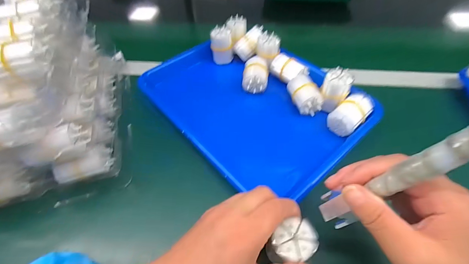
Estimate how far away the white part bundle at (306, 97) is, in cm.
37.1
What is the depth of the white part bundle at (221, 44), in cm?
44.5
